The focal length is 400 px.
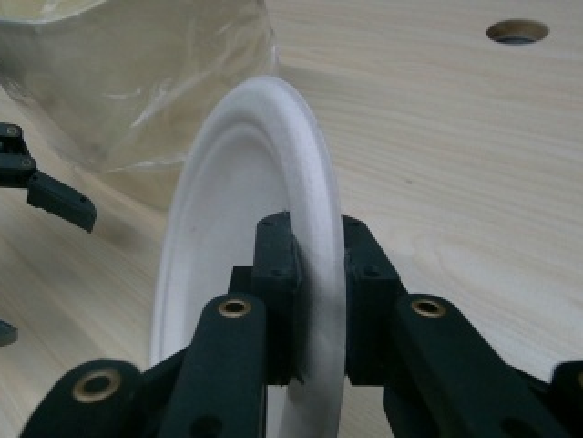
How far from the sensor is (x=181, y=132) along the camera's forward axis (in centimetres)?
24.6

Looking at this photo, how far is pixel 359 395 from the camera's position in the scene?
187mm

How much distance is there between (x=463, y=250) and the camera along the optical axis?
22.8cm

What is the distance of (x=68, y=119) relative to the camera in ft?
0.74

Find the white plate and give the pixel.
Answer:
(252, 208)

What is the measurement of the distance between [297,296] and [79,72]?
0.18 metres

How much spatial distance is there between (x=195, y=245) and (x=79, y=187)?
18.3cm

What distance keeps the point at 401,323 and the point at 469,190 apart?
21.4cm

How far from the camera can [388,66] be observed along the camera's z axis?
36.6 cm

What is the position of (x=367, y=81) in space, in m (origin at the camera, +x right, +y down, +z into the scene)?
(0.067, -0.123, 0.358)

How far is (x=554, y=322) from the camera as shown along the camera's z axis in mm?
195

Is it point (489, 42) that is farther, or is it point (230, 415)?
point (489, 42)

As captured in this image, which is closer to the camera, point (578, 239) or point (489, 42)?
point (578, 239)

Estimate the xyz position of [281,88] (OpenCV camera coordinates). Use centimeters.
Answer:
(-0.3, -3.9, 11.9)

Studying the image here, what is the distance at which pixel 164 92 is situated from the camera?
0.22 meters

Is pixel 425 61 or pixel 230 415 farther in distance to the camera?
pixel 425 61

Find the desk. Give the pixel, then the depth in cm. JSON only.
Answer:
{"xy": [478, 165], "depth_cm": 26.9}

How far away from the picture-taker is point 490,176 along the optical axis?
0.26 meters

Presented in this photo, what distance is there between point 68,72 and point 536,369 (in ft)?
0.87
